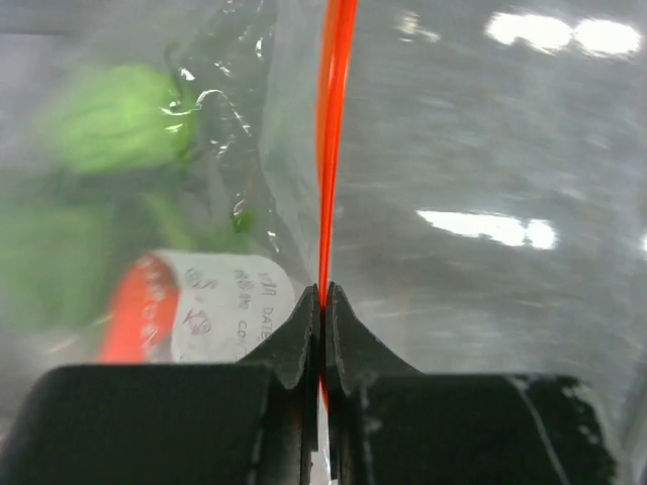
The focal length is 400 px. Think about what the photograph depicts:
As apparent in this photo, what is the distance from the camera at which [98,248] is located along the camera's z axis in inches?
11.05

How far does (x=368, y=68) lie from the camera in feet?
0.773

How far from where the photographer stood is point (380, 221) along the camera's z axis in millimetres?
262

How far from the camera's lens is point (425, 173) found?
0.824ft

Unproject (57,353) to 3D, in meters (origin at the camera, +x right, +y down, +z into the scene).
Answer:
(-0.214, 0.086, 0.309)

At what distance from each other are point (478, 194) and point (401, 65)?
3.66 inches

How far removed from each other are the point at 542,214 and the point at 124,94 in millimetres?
278

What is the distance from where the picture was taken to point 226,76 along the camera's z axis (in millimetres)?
242

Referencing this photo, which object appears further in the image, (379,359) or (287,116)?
(287,116)

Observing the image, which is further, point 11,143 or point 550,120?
point 11,143

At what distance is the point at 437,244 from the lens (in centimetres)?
26.4

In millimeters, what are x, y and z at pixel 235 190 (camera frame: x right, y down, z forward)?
(-62, -35, 262)

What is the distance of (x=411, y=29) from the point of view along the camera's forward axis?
0.228 m

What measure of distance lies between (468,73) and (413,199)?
0.081 meters

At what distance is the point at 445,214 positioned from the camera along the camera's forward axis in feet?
0.845

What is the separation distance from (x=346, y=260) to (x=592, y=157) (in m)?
0.167

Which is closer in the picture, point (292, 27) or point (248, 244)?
point (292, 27)
